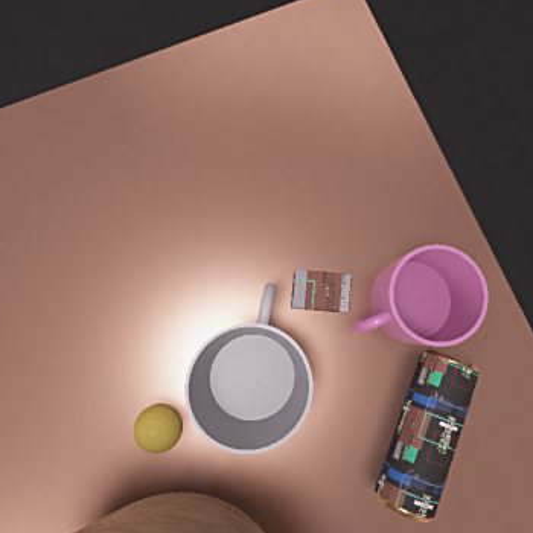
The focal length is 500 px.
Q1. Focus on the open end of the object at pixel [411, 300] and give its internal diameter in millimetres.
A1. 75

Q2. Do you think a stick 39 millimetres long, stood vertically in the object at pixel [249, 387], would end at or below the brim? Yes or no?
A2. yes

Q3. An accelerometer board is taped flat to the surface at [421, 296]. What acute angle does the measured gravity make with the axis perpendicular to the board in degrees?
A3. 0

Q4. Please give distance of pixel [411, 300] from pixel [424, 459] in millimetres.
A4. 139

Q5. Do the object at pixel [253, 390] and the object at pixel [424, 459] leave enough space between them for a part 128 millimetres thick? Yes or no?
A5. no

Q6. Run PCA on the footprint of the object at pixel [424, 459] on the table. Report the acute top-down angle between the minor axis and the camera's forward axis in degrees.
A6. 68

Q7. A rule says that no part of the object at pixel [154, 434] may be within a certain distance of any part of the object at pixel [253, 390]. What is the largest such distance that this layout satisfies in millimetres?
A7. 25

